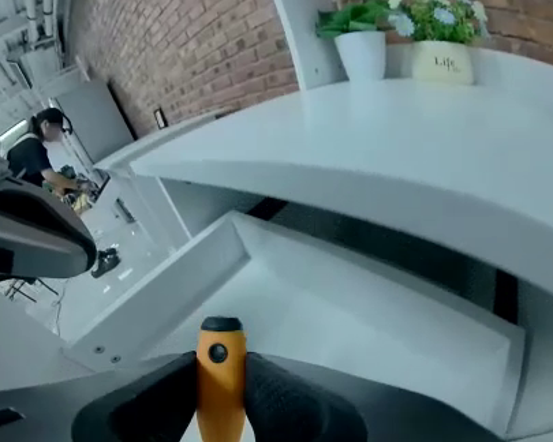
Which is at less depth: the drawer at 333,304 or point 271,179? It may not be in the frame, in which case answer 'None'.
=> Point 271,179.
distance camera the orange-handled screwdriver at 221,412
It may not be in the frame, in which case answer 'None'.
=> 7.5 centimeters.
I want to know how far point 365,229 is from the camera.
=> 33.5 centimeters.
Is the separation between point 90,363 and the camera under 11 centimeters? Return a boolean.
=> False
